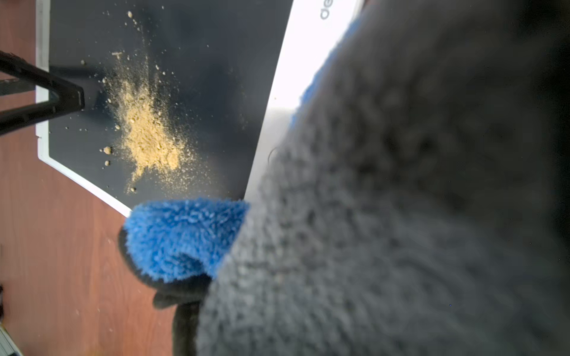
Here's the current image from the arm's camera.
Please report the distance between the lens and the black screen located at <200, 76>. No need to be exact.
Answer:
In this image, the depth of the black screen located at <200, 76> is roughly 0.11 m.
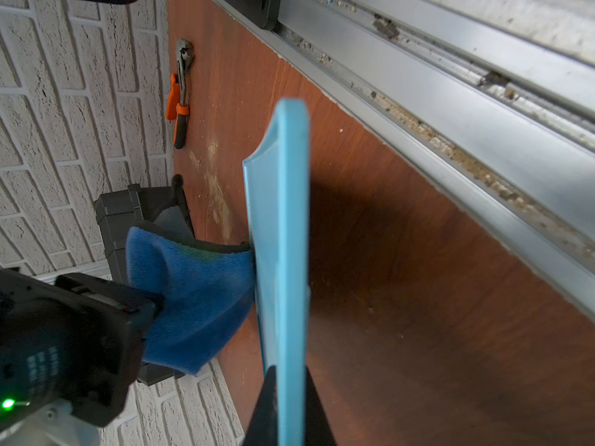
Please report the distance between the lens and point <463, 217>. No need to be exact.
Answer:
In this image, the depth of point <463, 217> is roughly 0.13 m.
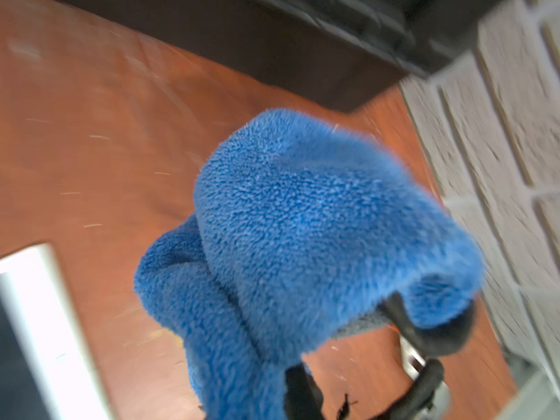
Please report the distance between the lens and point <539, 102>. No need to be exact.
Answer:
In this image, the depth of point <539, 102> is roughly 0.24 m.
